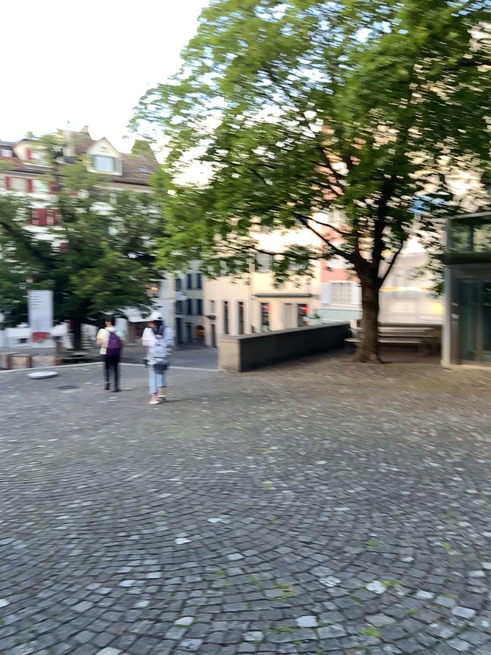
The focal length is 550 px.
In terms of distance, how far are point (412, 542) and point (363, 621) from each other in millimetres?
871

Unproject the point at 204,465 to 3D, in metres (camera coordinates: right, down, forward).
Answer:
(-0.36, 1.32, 4.97)

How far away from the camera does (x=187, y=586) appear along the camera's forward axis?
2719 mm

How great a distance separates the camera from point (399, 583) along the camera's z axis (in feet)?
8.65

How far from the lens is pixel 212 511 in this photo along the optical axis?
3.77m

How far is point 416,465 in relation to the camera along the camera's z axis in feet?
15.1

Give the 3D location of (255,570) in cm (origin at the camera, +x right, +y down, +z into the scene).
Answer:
(6, 130, 284)

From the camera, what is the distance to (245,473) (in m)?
4.68

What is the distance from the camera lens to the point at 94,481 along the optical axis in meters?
4.65

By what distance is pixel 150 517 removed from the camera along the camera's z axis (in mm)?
3730

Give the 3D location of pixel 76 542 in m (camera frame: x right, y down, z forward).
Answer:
(-1.03, 1.36, 3.36)

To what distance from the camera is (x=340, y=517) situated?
140 inches

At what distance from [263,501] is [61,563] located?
145 cm

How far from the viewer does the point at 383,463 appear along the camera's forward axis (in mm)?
4742
